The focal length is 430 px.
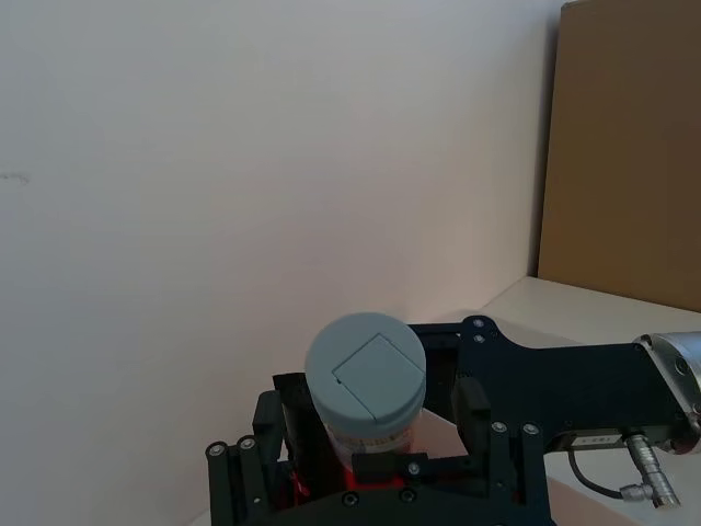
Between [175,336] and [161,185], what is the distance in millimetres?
131

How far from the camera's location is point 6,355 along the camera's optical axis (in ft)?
0.952

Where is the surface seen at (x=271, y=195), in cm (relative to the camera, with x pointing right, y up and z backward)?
(-7.9, 6.0, -42.2)

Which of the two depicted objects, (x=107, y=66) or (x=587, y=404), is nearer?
(x=587, y=404)

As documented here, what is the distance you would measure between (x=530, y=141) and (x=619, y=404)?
28.56 inches

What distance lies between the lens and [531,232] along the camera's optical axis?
911mm

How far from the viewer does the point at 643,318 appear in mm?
741

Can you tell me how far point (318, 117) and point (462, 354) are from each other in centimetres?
31.2

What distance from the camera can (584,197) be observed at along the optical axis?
31.95 inches

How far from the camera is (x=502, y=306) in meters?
0.811

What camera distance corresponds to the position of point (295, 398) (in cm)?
33.7

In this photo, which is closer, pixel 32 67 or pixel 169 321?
pixel 32 67

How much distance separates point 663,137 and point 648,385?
0.678 meters

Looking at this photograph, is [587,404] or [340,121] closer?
[587,404]

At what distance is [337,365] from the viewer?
17.3 centimetres

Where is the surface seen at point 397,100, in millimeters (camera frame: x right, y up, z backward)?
(54, 190, -524)

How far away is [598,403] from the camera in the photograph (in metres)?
0.195

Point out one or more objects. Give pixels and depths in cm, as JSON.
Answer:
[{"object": "tub", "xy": [364, 378], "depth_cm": 17.0}]
